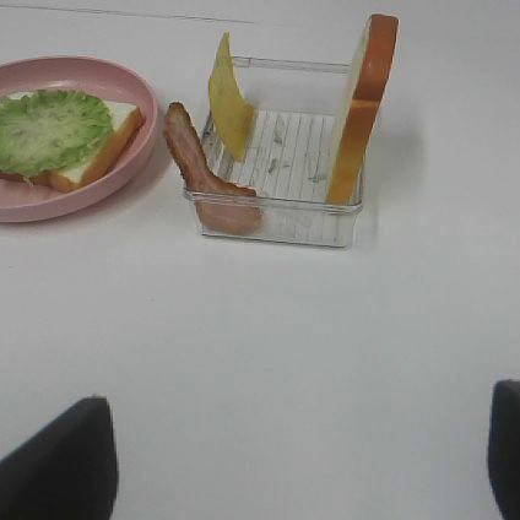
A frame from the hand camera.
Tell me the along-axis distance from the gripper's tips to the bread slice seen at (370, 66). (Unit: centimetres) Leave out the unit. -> 33
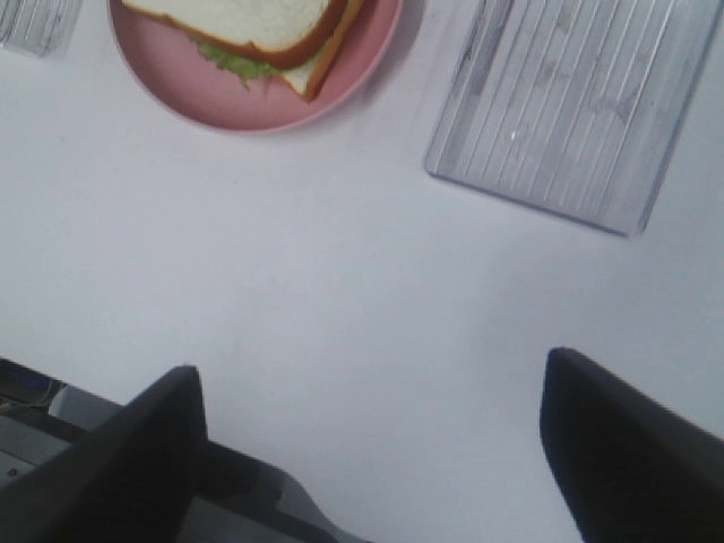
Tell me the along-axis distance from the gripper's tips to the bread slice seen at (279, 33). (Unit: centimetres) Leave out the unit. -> 26
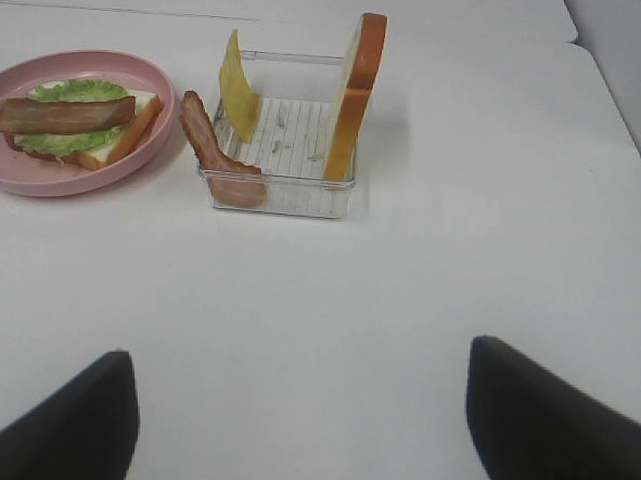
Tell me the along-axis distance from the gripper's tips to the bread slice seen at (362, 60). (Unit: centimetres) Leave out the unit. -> 33
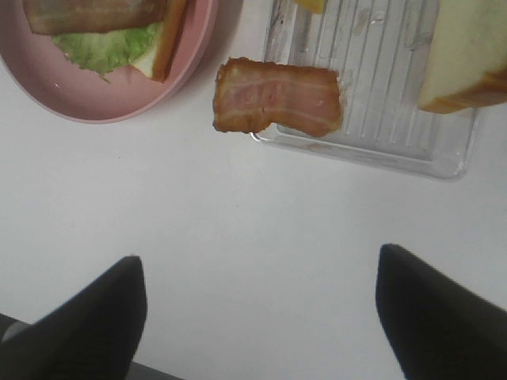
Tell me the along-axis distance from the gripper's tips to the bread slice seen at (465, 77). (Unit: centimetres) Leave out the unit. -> 9
